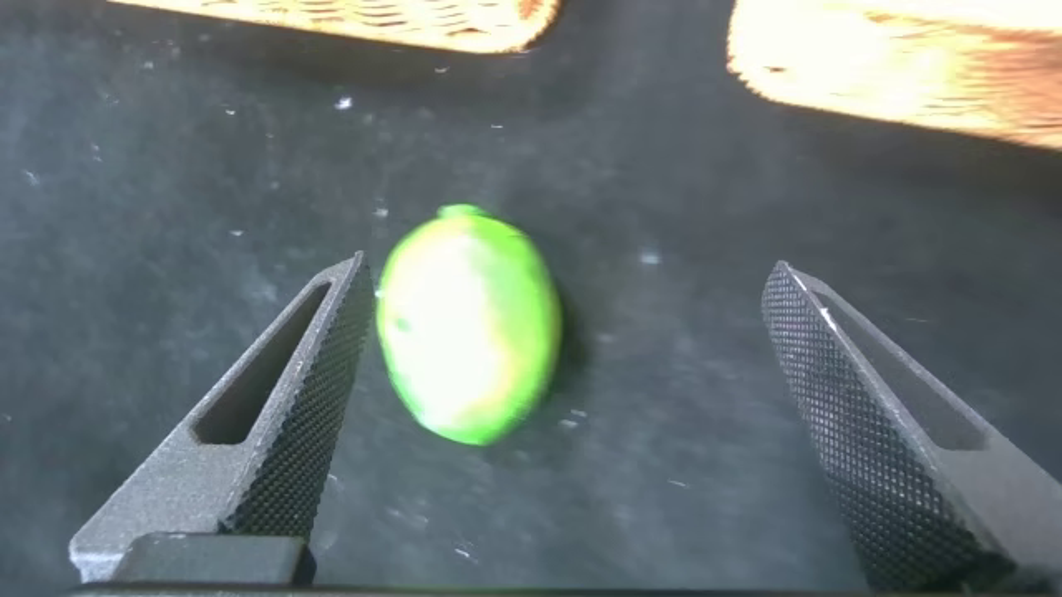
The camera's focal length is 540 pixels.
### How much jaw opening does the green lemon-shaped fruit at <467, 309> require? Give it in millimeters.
~66 mm

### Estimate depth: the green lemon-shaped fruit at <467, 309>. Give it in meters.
~0.171 m

